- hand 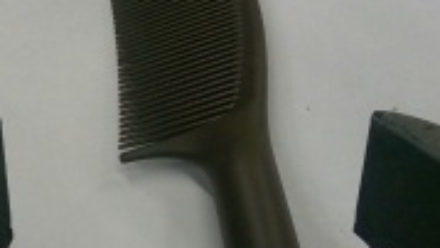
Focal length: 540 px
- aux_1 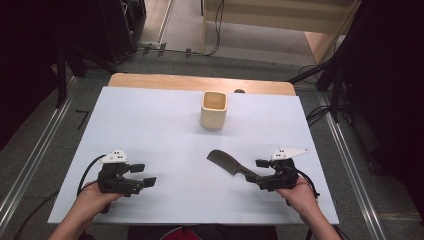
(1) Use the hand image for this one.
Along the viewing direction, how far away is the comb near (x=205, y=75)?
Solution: About 170mm.
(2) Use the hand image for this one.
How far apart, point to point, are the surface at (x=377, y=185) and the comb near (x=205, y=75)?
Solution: Around 80mm, point to point.
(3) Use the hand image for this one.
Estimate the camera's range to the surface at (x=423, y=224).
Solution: Estimated at 90mm.
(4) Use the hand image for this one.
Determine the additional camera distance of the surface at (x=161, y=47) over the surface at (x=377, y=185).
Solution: Roughly 81mm farther from the camera.
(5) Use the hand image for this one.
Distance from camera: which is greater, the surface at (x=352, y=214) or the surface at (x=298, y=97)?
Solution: The surface at (x=298, y=97) sits farther back.
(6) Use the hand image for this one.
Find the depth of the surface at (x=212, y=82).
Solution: It's about 168mm away.
